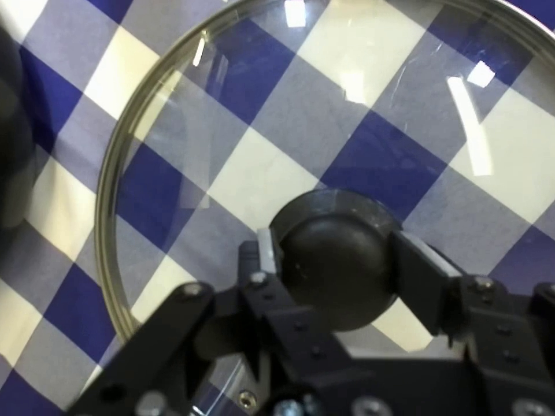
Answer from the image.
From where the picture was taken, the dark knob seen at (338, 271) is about 159 mm away.
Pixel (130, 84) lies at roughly 220 mm from the camera.
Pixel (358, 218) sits 162 mm from the camera.
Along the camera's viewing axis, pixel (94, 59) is 221 mm out.
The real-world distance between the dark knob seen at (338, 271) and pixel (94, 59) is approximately 170 mm.
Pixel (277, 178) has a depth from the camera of 213 mm.
